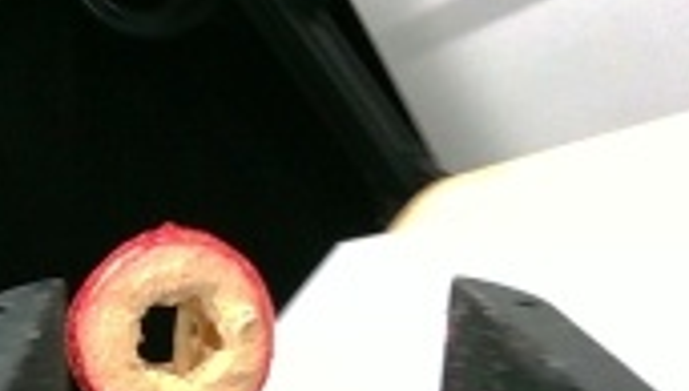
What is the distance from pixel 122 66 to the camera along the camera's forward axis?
4.654 ft

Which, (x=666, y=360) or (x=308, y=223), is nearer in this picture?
(x=666, y=360)

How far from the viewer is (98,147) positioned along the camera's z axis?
1.373 meters

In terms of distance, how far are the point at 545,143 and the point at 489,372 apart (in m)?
1.732

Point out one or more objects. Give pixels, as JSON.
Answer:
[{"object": "top fruit", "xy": [171, 336]}]

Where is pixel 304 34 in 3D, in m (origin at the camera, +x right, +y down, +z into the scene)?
(-0.073, -0.265, 1.505)

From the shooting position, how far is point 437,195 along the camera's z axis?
65.1 cm

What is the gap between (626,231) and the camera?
44.1cm

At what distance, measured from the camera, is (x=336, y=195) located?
164.1 centimetres

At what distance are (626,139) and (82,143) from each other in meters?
0.999

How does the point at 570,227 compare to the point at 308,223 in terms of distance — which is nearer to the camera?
the point at 570,227

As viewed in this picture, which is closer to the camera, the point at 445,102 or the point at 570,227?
the point at 570,227

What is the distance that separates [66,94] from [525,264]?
3.413ft

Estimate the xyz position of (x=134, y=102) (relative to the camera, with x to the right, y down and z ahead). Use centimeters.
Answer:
(-34.5, -15.3, 142.5)

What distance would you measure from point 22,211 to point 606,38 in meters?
1.032

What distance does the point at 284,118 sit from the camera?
1595 mm

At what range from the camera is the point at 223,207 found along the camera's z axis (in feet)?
4.966

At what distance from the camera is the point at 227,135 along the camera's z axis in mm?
1534
